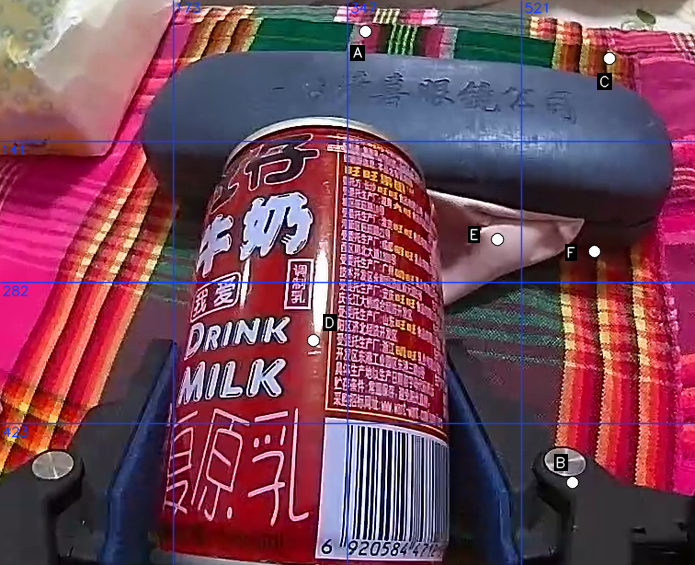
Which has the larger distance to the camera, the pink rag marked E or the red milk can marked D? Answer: pink rag
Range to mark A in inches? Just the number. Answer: 7.6
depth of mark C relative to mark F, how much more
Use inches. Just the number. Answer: 1.3
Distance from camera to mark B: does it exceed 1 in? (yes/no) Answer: yes
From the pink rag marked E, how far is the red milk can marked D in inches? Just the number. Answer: 2.5
